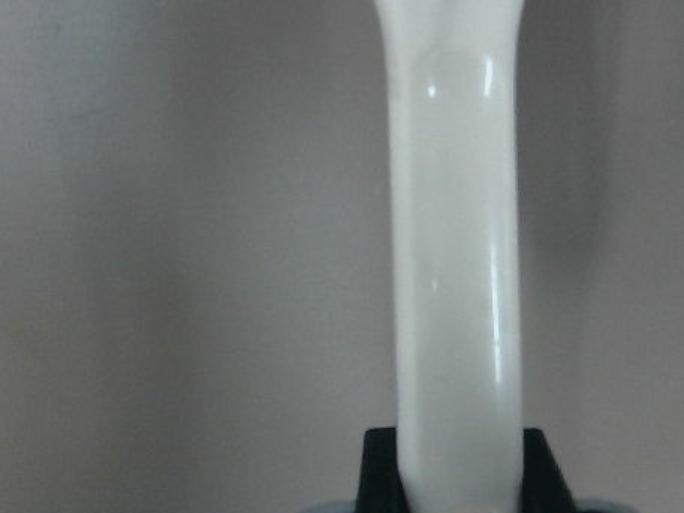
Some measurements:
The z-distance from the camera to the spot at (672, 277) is 9.2 inches.
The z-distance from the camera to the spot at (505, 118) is 5.0 inches.
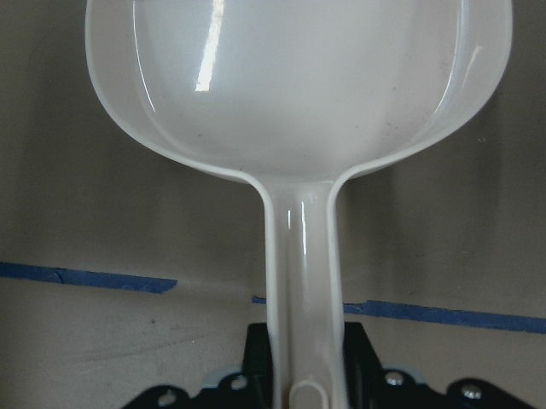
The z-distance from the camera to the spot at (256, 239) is 10.4 inches.
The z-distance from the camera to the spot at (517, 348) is 10.1 inches.
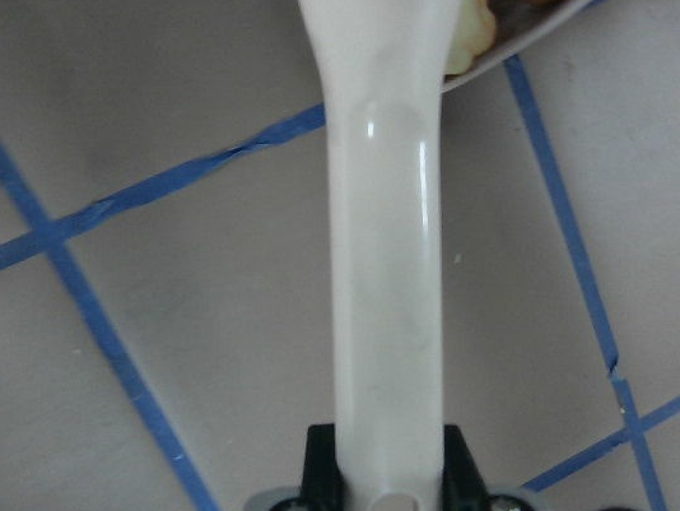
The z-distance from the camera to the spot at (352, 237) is 5.0 inches.
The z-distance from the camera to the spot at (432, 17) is 4.7 inches.
